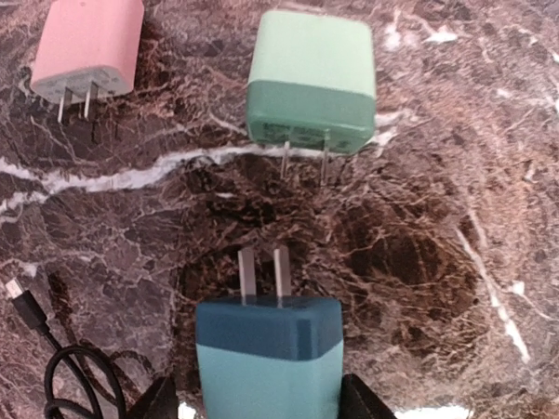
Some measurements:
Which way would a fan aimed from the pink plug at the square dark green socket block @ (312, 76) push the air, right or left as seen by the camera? right
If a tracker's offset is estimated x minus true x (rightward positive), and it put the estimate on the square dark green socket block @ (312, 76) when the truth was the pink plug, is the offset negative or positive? positive
